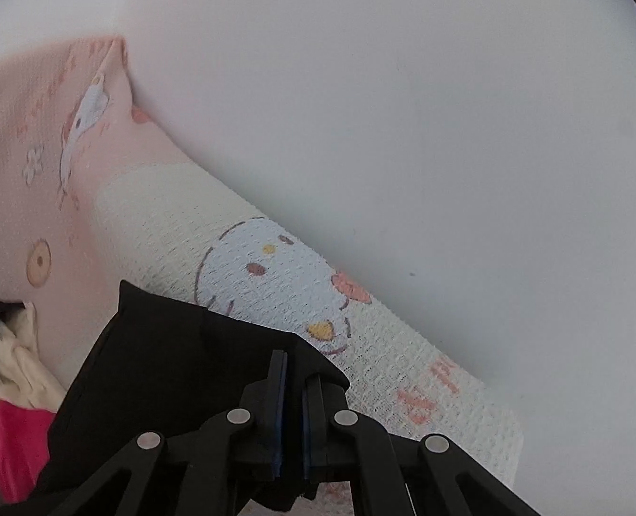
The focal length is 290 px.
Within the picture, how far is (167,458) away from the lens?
5.7cm

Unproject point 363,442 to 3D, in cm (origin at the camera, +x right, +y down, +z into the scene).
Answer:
(1.3, 4.8, 6.5)

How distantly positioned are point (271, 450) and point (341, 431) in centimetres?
2.0

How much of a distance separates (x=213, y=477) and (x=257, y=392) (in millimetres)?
42

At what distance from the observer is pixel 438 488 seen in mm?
48

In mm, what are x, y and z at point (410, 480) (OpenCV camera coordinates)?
(28, 62, 61)

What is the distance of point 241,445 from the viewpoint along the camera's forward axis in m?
0.066

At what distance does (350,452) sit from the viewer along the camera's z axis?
0.219 feet

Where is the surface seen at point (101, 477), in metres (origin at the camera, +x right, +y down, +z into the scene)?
(-0.053, 0.054, 0.041)

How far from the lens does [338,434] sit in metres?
0.072

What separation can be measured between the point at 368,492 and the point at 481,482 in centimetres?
3.0

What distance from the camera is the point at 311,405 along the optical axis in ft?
0.281

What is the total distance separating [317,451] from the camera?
0.221 ft

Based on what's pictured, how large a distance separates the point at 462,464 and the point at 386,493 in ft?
0.080

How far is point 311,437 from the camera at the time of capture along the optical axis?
2.87 inches

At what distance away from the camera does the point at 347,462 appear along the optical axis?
64 mm
